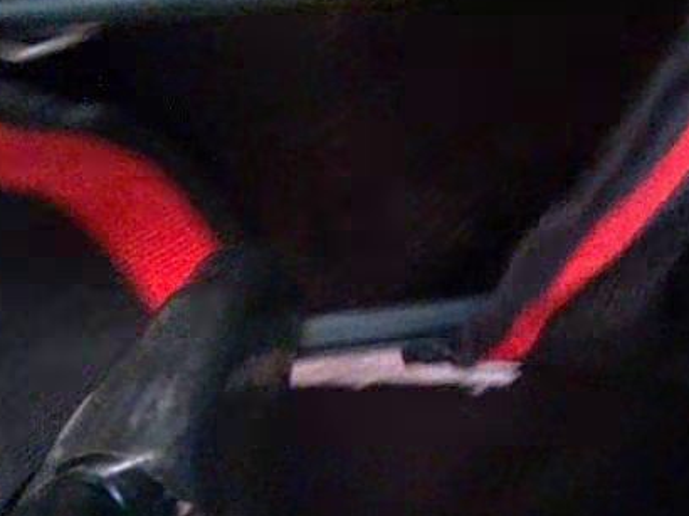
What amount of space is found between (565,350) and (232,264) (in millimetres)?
53

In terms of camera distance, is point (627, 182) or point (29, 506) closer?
point (29, 506)

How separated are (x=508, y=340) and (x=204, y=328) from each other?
0.051m

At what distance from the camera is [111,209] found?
10.2cm

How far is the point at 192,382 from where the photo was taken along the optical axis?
0.063 metres

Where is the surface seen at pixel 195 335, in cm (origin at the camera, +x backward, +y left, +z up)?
(-6.8, 1.5, -0.8)

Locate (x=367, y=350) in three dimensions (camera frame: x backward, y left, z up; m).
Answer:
(-0.113, -0.004, -0.015)

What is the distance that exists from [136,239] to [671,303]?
0.079 metres

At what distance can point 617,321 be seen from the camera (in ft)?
0.312

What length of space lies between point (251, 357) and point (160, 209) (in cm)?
3.8

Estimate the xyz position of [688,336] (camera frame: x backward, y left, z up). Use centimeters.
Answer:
(-9.1, -4.9, -1.1)

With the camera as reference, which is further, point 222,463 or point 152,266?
point 152,266

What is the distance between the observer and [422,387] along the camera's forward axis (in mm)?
113

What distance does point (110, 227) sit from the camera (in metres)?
0.103

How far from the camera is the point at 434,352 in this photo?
110 mm

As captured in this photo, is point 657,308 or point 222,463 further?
point 657,308

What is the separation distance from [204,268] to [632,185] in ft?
0.183

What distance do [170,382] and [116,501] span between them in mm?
11

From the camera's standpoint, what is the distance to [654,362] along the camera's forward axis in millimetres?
97

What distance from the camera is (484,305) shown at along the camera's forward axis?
10.5cm

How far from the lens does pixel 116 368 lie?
0.067m
